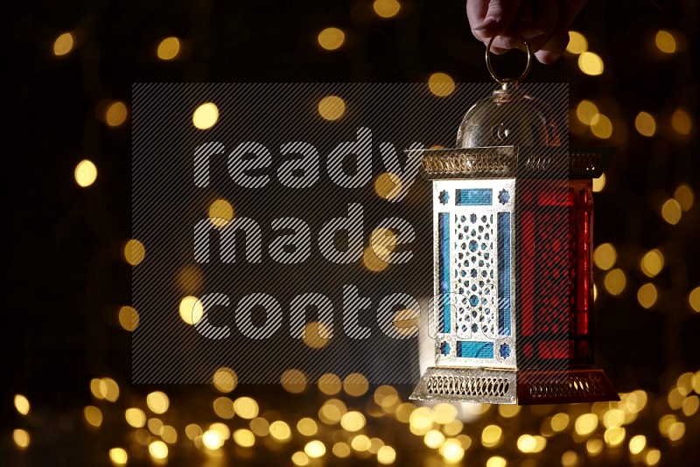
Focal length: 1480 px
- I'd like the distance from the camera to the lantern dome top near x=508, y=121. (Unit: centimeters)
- 114.8 centimeters
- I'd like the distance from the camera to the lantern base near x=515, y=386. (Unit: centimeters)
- 111.9 centimeters
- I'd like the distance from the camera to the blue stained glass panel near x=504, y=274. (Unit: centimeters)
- 114.0 centimeters
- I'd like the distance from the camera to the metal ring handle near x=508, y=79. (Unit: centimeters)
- 117.1 centimeters
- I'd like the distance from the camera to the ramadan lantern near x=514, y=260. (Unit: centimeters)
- 112.3 centimeters
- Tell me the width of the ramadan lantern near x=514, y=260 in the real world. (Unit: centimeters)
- 11.9 centimeters
